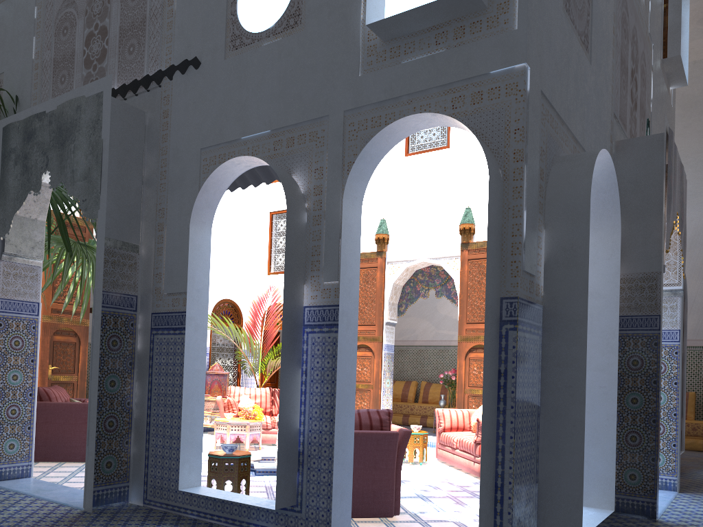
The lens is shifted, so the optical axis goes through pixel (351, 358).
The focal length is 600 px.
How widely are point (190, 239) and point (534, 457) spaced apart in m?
1.98

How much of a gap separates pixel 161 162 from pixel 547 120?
2.14m

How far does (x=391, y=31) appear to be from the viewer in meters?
2.56

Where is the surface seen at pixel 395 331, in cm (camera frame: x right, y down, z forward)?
(78, -48, 1055)

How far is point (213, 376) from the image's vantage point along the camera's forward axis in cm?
840

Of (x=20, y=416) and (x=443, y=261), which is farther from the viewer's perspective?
(x=443, y=261)

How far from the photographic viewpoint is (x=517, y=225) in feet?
7.45

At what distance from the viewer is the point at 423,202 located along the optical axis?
7728 millimetres

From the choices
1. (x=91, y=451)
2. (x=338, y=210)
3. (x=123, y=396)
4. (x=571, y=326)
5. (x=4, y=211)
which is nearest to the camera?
(x=571, y=326)

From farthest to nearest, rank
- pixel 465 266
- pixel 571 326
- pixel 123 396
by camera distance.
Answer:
1. pixel 465 266
2. pixel 123 396
3. pixel 571 326

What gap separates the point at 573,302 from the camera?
8.01 ft

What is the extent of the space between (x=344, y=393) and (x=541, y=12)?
68.5 inches

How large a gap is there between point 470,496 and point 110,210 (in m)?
3.12

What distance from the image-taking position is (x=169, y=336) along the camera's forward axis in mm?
3369

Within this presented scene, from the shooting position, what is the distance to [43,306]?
6372mm

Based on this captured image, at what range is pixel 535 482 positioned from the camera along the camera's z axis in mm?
2461

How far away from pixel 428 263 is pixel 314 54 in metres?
5.09

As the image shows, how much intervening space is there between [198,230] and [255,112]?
0.66 metres

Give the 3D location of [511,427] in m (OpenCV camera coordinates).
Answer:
(0.60, 0.26, 2.25)

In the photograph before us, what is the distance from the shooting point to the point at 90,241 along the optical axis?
5.38 metres

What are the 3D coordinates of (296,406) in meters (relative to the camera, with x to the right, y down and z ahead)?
(-0.26, 0.22, 2.80)

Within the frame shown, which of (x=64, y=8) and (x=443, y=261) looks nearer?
(x=64, y=8)

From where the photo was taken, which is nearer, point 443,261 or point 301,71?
point 301,71
